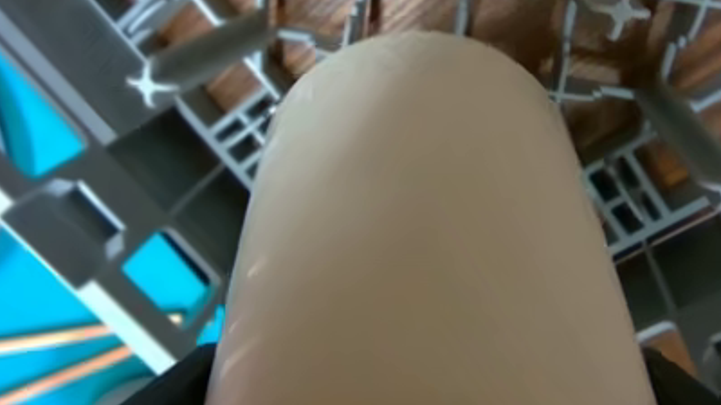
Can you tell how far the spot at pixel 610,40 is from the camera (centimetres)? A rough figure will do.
around 20 centimetres
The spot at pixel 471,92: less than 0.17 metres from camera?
yes
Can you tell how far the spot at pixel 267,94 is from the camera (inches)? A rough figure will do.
around 9 inches
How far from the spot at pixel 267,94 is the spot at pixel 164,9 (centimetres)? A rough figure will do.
around 5 centimetres
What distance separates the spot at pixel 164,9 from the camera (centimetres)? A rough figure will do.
around 23 centimetres
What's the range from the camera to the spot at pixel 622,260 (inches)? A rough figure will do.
around 9 inches
